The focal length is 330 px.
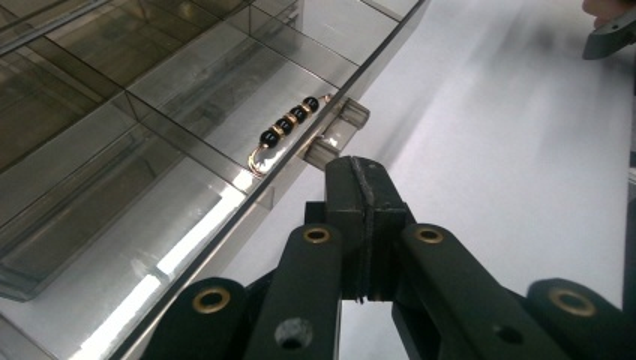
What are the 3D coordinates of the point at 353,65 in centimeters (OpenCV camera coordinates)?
(2.9, -9.3, 26.3)

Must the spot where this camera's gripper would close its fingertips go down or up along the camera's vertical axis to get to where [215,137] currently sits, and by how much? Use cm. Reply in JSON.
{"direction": "up", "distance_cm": 3.0}

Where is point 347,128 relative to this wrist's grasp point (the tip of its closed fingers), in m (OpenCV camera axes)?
(0.001, -0.021, 0.006)

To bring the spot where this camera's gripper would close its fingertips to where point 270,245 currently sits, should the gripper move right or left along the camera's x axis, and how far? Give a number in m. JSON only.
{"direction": "left", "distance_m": 0.036}

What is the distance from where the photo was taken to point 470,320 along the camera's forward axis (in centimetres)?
5.0

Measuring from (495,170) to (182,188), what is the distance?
208 millimetres

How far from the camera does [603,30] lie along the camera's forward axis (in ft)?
0.642

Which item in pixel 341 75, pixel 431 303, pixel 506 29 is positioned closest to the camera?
pixel 431 303

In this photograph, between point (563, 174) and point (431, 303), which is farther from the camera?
point (563, 174)

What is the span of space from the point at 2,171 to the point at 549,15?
0.449 m

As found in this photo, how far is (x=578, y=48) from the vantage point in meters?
0.311

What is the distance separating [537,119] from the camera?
0.843 ft

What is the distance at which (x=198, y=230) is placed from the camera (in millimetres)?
181

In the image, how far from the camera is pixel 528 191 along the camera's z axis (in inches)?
8.68

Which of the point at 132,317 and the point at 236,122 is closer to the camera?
the point at 132,317

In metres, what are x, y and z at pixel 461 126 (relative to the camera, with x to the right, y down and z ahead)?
(0.108, -0.040, 0.244)

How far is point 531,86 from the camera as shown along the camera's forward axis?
27.7 centimetres

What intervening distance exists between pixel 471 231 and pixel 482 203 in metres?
0.024

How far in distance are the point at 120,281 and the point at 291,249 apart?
0.137 metres

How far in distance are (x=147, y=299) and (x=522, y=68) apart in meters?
0.336

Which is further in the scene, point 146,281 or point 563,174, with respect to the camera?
point 563,174

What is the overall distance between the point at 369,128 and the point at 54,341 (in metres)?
0.210

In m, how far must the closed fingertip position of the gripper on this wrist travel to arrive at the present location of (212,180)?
0.113

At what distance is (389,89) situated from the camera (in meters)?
0.255

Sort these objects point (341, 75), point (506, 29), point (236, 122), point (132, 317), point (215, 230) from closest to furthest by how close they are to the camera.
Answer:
point (132, 317)
point (215, 230)
point (236, 122)
point (341, 75)
point (506, 29)

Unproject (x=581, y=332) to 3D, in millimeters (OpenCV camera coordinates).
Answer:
(41, 23, 50)

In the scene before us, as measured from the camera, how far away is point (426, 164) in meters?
0.223
